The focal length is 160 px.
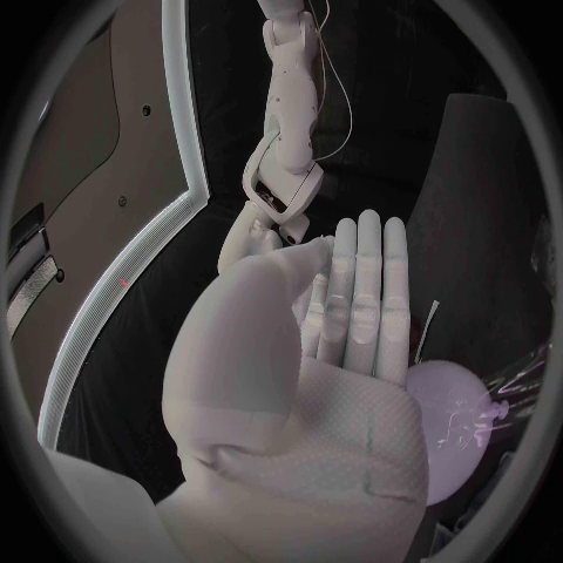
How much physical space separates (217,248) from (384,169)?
47.05 inches

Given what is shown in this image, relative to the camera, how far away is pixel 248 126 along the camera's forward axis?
2.963 ft

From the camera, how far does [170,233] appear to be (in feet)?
3.922

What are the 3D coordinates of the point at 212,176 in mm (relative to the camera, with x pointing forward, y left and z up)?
(1341, 690, 833)

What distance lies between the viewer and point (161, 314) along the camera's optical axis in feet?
2.696

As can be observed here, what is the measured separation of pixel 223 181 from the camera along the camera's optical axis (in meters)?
1.319

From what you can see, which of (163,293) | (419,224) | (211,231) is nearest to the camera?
(419,224)

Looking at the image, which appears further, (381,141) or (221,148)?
(221,148)

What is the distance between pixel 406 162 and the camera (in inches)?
24.56

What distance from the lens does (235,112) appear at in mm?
861

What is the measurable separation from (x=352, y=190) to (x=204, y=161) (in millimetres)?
1303

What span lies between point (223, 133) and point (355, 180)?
104.1cm

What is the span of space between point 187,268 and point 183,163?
74.3 centimetres

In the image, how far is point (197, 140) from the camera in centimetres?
106.3

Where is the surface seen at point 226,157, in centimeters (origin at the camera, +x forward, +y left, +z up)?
(113.9, 47.5, 84.4)

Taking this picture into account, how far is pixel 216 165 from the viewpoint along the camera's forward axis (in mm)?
1242

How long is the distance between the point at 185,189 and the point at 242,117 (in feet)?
2.342

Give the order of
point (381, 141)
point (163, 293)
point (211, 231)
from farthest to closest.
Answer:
point (211, 231) → point (163, 293) → point (381, 141)

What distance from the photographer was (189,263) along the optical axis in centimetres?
105.5

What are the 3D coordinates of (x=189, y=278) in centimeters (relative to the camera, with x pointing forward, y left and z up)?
(98.3, 64.5, 2.2)

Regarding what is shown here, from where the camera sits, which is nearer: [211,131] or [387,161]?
[387,161]

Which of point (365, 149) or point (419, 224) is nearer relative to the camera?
point (419, 224)

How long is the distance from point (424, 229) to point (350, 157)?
651 mm
